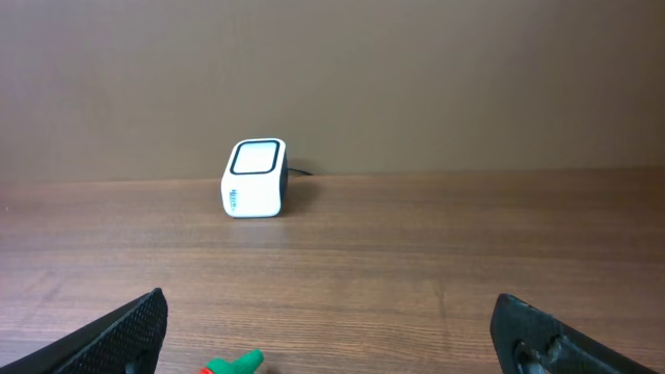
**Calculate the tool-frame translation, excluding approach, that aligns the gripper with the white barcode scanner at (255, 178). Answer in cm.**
11.3 left / 12.6 down

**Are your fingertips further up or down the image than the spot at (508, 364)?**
up

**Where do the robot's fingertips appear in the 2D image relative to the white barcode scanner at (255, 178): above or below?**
below

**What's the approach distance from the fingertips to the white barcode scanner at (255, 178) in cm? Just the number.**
38.6

